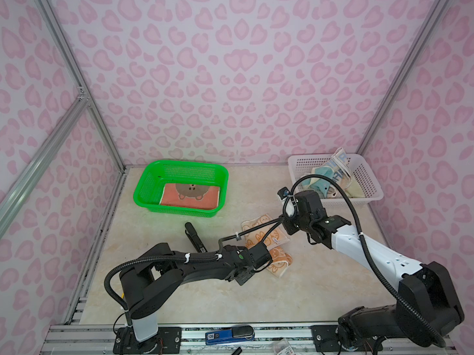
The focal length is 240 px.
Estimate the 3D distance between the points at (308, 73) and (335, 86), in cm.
13.0
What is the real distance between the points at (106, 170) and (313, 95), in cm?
97.2
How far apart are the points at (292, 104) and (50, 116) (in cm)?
88.7
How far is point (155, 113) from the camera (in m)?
1.04
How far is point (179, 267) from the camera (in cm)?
48.0
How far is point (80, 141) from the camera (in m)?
0.95
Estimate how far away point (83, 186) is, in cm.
96.3
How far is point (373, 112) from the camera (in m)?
1.05
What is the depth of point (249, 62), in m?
0.90
